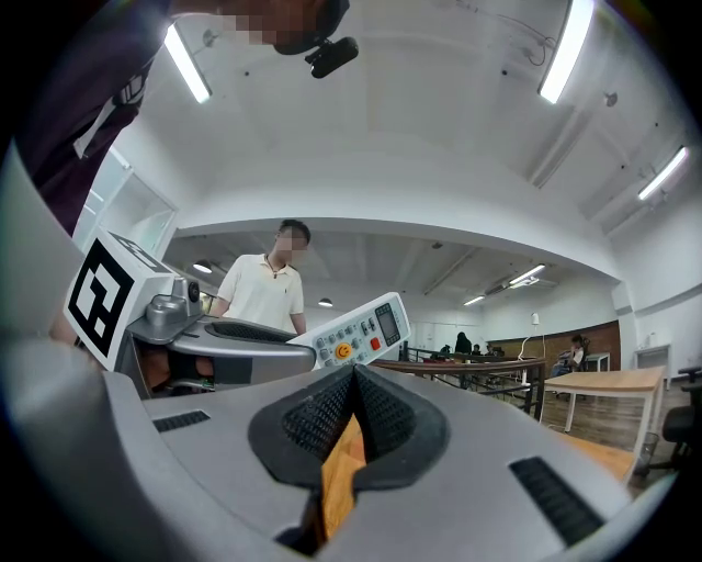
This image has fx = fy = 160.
Relative to the camera, the spot at column 463, row 287 sits at a depth of 5.68 meters.
Relative to the camera, the spot at column 420, row 144 sits at a depth of 2.04 meters.
Relative to the camera, the spot at column 463, row 210 sits at a depth of 1.58 meters.
Relative to the camera, the spot at column 466, row 303 sits at a depth of 6.00 meters.
